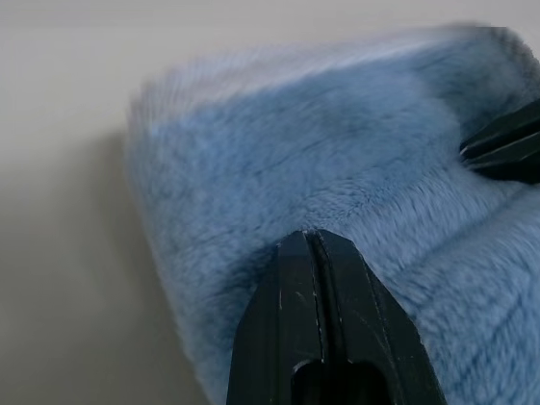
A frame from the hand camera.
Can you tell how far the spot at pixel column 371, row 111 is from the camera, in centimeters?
12.6 centimeters.

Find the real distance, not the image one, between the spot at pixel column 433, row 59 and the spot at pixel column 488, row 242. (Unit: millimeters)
85 millimeters.

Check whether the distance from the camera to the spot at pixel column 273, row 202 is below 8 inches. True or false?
True.

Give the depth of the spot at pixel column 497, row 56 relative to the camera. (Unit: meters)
0.156 meters.

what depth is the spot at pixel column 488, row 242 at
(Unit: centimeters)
9.7 centimeters.

